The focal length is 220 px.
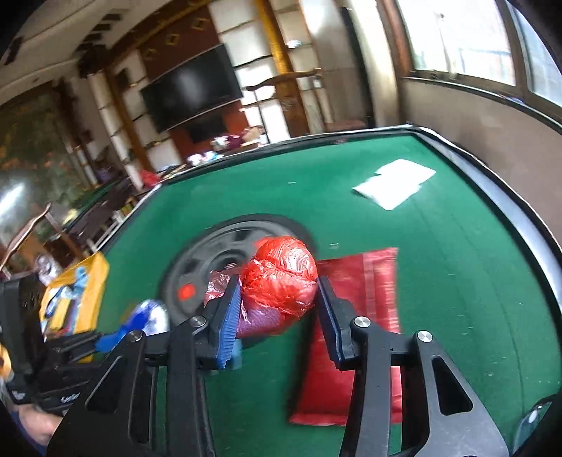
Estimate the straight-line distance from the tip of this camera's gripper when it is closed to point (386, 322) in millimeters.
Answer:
86

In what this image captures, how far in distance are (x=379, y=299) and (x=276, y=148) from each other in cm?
53.0

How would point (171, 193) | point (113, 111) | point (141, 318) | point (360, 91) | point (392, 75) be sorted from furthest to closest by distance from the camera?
1. point (113, 111)
2. point (360, 91)
3. point (392, 75)
4. point (171, 193)
5. point (141, 318)

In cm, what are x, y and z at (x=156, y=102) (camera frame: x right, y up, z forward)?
(-147.0, 153.8, 199.4)

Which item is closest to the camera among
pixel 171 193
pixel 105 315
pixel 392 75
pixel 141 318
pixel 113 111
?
pixel 141 318

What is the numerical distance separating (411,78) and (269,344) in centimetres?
211.8

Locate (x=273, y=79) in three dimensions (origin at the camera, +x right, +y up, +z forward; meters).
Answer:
(-0.024, 0.882, 1.055)

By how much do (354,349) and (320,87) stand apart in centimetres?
228.8

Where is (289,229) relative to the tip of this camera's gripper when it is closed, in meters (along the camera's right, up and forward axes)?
(0.015, 0.036, 0.168)

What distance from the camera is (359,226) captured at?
0.264 metres

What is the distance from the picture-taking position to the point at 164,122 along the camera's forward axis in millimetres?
2181

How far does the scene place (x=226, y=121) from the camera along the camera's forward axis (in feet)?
7.310

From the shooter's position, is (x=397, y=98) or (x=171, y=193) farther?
(x=397, y=98)

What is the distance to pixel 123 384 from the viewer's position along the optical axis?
4.0 centimetres

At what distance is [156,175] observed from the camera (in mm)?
2642

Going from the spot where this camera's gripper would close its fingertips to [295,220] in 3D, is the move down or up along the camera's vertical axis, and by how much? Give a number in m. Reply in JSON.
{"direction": "up", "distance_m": 0.050}

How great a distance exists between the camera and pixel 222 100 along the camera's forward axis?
1.984 m

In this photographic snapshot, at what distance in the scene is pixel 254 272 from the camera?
111 millimetres

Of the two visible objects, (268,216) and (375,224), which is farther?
(268,216)

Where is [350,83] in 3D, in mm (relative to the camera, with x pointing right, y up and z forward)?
(727, 1456, 1719)

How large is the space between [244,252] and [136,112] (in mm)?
3095

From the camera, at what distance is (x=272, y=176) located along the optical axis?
0.457m

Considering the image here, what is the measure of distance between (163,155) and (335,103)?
230.8cm

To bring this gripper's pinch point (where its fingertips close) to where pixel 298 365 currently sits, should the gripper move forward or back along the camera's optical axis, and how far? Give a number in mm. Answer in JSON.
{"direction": "forward", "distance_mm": 25}

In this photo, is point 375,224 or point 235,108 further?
point 235,108

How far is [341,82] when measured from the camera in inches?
68.63

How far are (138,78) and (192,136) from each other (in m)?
1.206
